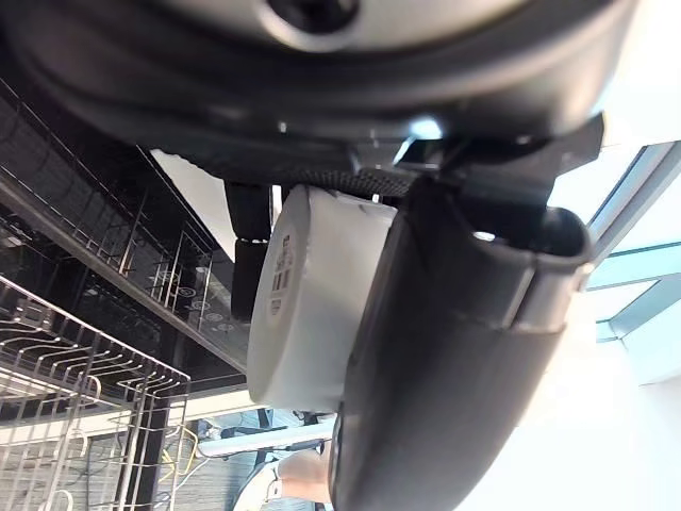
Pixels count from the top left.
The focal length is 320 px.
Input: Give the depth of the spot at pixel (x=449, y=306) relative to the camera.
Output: 50 mm
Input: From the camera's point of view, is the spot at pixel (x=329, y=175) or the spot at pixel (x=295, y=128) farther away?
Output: the spot at pixel (x=329, y=175)
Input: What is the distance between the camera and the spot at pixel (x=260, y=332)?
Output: 101 mm
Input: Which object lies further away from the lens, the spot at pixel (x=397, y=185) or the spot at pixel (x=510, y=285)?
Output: the spot at pixel (x=397, y=185)
